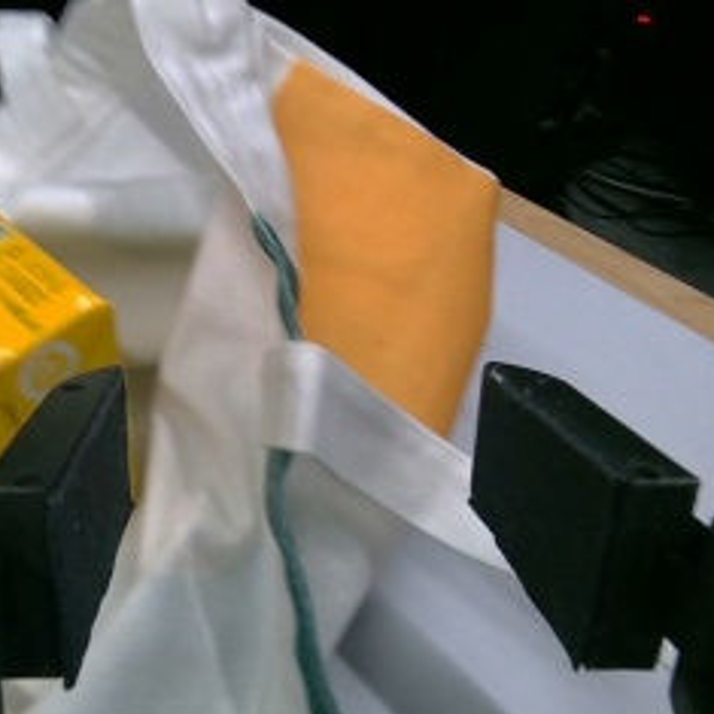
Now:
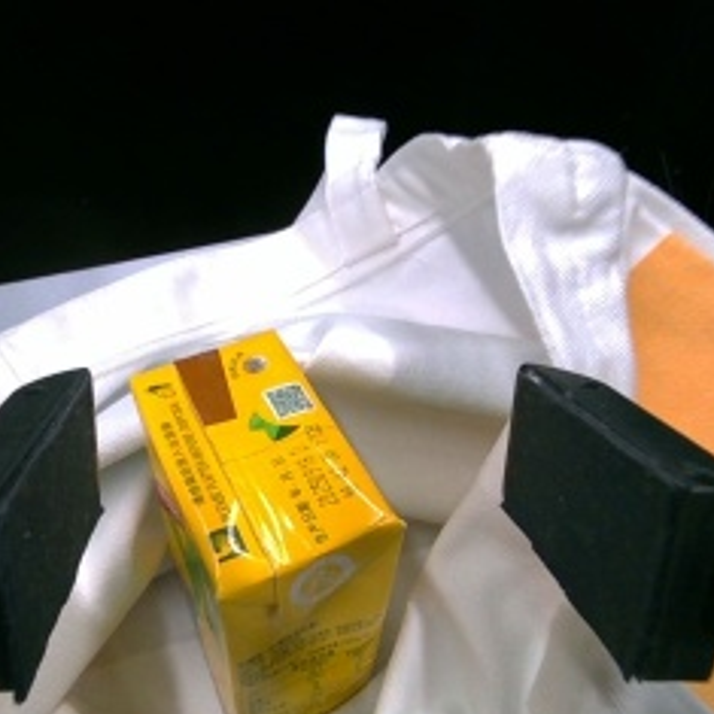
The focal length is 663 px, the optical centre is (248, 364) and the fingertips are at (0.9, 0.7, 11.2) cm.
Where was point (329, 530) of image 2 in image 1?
[44, 321]
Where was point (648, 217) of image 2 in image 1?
[277, 46]
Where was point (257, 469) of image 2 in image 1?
out of view
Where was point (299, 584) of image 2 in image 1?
[27, 378]
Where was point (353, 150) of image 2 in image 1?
[21, 41]
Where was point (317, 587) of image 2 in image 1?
[46, 380]
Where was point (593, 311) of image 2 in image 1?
[243, 117]
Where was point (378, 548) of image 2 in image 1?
[95, 334]
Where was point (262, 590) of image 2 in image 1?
out of view
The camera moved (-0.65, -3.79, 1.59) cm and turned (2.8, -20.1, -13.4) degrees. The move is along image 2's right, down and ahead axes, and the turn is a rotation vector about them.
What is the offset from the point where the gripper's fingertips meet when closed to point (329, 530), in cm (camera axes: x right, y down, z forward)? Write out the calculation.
In image 1: (44, 321)
Lens distortion: small
Without the rotation = (44, 321) rotated by (-2.8, 20.1, 13.4) degrees = (292, 337)
Parallax in y = 337 - 530 = -193 px
Pixels from centre = 337 - 364 = -27 px
Depth = (focal length · move down - pixels from centre · move ahead) / parallax = (663 · (-3.79) - (-27) · 1.59) / (-193) = (-2512.77 - (-42.93)) / (-193) = -2469.84 / (-193) = 12.8 cm
Right of the camera = (x - centre x) · depth / focal length = (329 - 248) · 12.8 / 663 = 1.6 cm
Down from the camera = (y - centre y) · depth / focal length = (530 - 364) · 12.8 / 663 = 3.2 cm
Offset = (right, down, depth) - fingertips = (1.6, 3.2, 12.8) - (0.9, 0.7, 11.2) = (0.7, 2.5, 1.6) cm
Between the fingers? no
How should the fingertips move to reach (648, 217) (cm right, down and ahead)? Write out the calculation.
In image 1: (277, 46)
Lens distortion: small
Without the rotation = (277, 46) rotated by (-2.8, 20.1, 13.4) degrees = (597, 100)
Parallax in y = 100 - 217 = -117 px
Pixels from centre = 100 - 364 = -264 px
Depth = (focal length · move down - pixels from centre · move ahead) / parallax = (663 · (-3.79) - (-264) · 1.59) / (-117) = (-2512.77 - (-419.76)) / (-117) = -2093.01 / (-117) = 17.9 cm
Right of the camera = (x - centre x) · depth / focal length = (648 - 248) · 17.9 / 663 = 10.8 cm
Down from the camera = (y - centre y) · depth / focal length = (217 - 364) · 17.9 / 663 = -4.0 cm
Offset = (right, down, depth) - fingertips = (10.8, -4.0, 17.9) - (0.9, 0.7, 11.2) = (9.9, -4.7, 6.7) cm
Between the fingers? no
